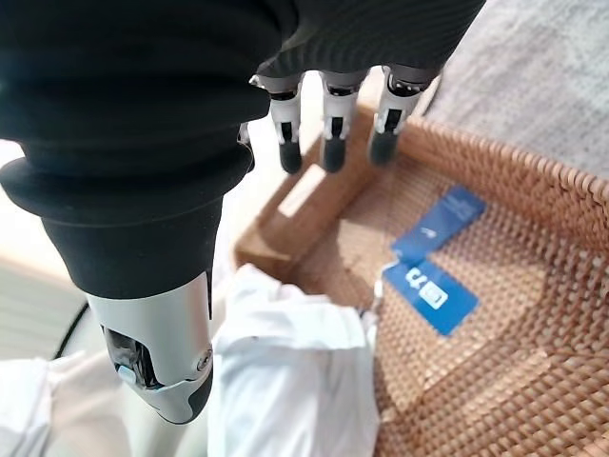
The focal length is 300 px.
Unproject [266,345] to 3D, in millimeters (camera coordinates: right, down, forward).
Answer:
(-23, 92, 268)

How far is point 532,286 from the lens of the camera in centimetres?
24.9

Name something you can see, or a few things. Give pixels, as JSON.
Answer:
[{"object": "garment", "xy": [286, 382]}, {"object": "basket", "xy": [476, 382]}]

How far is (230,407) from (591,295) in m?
0.285

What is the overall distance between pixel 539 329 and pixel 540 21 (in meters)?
0.620

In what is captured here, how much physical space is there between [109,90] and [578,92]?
2.043 ft

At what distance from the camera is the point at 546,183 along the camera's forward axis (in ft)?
0.687

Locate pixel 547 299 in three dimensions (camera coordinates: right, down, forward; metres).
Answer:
(0.201, 0.045, 0.237)

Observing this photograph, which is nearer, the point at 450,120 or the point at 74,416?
the point at 74,416

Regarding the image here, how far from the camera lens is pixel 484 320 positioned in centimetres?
26.1

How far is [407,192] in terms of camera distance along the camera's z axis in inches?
15.59

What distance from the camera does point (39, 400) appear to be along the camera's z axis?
253mm

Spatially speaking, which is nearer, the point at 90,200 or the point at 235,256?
the point at 90,200

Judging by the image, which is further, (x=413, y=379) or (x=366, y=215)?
(x=366, y=215)

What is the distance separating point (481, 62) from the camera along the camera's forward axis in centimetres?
59.5

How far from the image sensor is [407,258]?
34.5 centimetres

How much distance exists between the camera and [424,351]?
0.929 feet

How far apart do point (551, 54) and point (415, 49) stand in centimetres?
61.9
